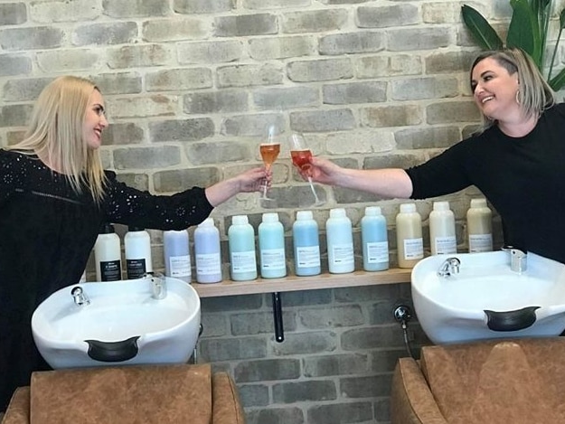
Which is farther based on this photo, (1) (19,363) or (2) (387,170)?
(2) (387,170)

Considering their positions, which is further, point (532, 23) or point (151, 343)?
point (532, 23)

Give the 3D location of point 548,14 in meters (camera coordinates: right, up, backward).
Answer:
(0.82, 0.61, -2.16)

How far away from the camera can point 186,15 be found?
2.18 m

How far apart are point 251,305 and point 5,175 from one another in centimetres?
87

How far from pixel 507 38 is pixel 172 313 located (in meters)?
1.29

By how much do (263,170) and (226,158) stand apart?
0.25 m

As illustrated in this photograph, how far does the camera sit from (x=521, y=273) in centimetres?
194

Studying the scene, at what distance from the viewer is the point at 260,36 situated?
7.20 ft

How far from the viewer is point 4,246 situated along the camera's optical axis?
5.86 feet

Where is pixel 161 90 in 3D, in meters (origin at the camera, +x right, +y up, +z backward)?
(-0.38, 0.38, -2.19)

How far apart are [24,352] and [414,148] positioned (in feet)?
4.26

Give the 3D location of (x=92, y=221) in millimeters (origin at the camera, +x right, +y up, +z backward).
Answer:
(-515, -27, -1907)

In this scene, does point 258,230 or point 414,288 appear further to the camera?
point 258,230

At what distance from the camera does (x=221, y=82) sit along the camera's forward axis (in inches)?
86.6

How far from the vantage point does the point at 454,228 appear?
2.18m

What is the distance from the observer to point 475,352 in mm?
1677

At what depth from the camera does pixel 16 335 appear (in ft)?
5.88

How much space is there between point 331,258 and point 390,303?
0.30 metres

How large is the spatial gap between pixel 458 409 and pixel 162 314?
2.56ft

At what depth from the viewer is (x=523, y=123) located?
1.95m
